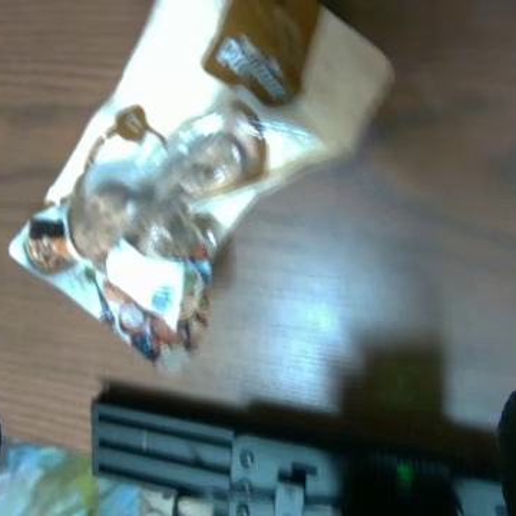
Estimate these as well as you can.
Query: Which way in the onboard image, up or down, gets the tool pointing at the beige snack pouch?
1: down
2: up
Result: 2
